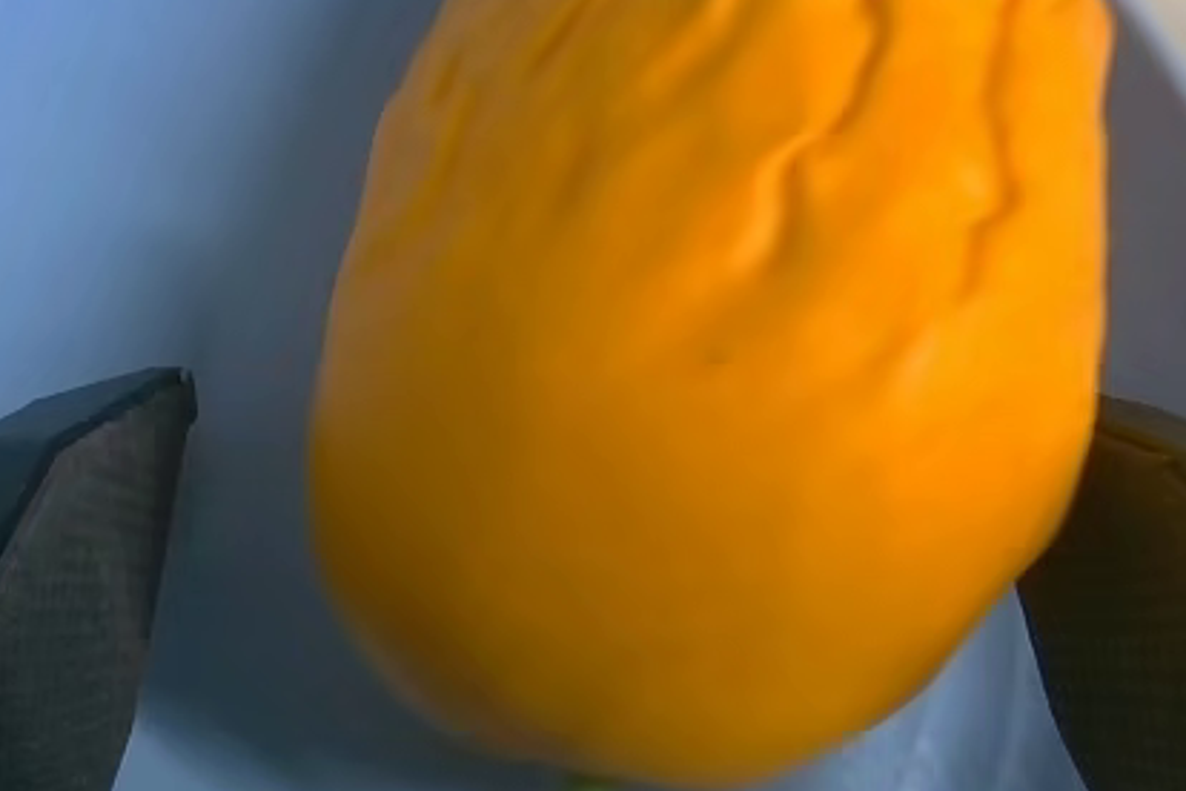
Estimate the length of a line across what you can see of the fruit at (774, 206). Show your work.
Physical size ≈ 4.9 cm
Opposite edges: (361, 198), (1103, 214)
Size in pixels = √((1103 - 361)² + (214 - 198)²) = 742 px
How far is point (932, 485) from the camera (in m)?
0.064
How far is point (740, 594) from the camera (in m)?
0.064
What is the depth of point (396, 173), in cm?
7.9
